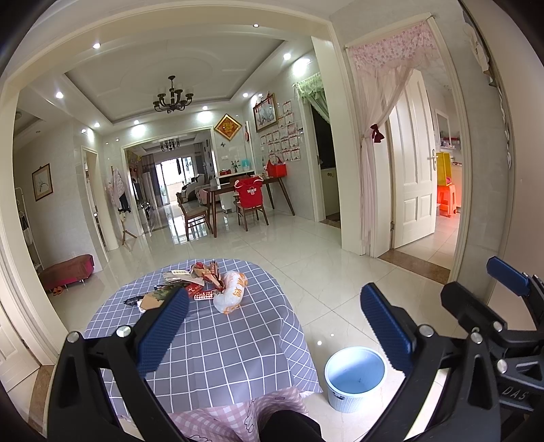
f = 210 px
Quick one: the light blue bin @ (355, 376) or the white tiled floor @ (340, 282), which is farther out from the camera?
white tiled floor

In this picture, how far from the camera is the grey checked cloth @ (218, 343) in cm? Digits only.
31.3

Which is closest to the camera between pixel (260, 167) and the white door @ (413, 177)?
white door @ (413, 177)

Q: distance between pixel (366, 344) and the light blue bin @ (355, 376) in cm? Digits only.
27.0

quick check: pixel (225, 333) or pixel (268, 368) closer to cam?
pixel (268, 368)

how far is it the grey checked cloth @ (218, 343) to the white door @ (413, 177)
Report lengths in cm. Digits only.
218.1

